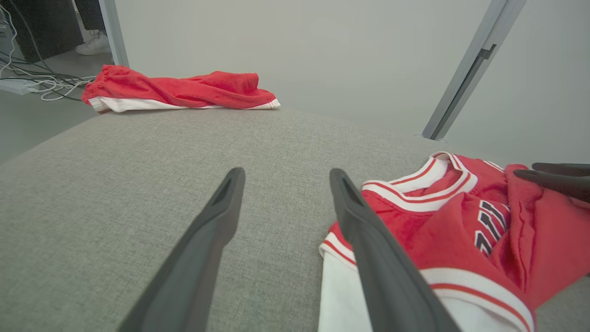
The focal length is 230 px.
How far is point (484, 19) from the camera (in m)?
0.484
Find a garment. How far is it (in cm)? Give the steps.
Position in the image: (121, 91)
Edge pixels: (85, 88), (258, 88)
Apparent size = 258 - 85 = 173 px
Physical size ≈ 25.8 cm
Depth = focal length · physical size / apparent size = 230 · 25.8 / 173 = 34.3 cm
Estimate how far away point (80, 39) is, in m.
1.399
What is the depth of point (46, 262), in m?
0.143
